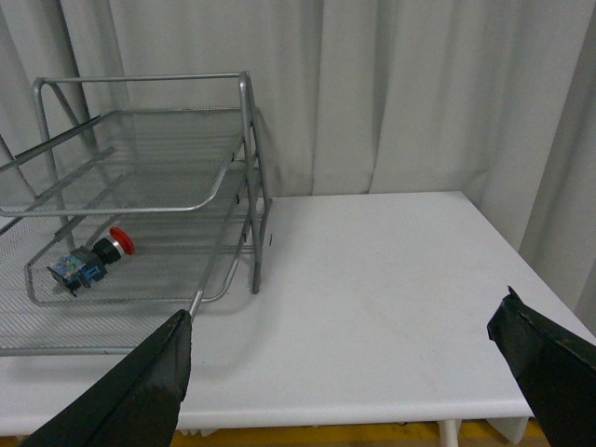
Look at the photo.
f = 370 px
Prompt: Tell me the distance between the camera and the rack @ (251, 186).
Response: 49.8 centimetres.

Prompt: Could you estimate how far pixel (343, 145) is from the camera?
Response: 67.9 centimetres.

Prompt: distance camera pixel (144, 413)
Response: 7.5 centimetres.

